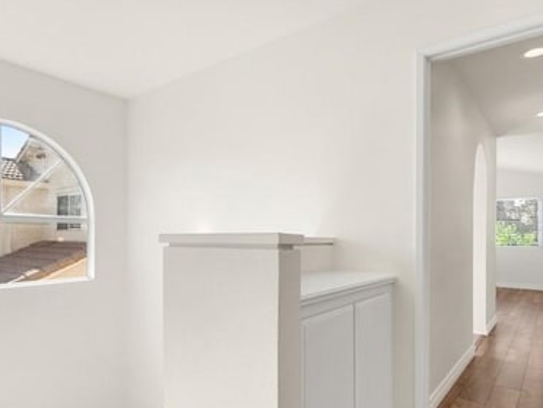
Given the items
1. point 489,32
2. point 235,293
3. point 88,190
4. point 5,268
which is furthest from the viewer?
point 88,190

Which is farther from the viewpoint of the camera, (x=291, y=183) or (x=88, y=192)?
(x=88, y=192)

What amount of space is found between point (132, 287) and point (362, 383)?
277 centimetres

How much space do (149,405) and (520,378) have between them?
312 centimetres

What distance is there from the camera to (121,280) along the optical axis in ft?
12.5

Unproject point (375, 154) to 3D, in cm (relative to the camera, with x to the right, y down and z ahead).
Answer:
(57, -27, 233)

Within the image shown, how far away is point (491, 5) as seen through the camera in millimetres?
2097

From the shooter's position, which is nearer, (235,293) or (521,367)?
(235,293)

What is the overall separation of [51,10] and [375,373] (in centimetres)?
279

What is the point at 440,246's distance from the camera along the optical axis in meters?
2.81

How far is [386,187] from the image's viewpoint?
2.27 meters

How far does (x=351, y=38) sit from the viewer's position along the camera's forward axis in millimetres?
2507

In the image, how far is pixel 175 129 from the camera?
3.50m

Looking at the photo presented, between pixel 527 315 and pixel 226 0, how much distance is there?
5.42 meters

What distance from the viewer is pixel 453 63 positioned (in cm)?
312

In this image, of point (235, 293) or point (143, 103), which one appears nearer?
point (235, 293)

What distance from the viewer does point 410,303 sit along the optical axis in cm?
210

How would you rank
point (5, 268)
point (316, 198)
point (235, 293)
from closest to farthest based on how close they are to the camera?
1. point (235, 293)
2. point (316, 198)
3. point (5, 268)

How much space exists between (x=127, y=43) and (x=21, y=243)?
1935 millimetres

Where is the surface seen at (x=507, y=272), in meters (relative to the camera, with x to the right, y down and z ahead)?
(4.67, 1.44, 8.39)

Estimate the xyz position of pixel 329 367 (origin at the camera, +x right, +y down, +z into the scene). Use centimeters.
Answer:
(20, 60, 142)

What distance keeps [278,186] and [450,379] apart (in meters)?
1.83

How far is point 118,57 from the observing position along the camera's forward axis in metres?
3.08
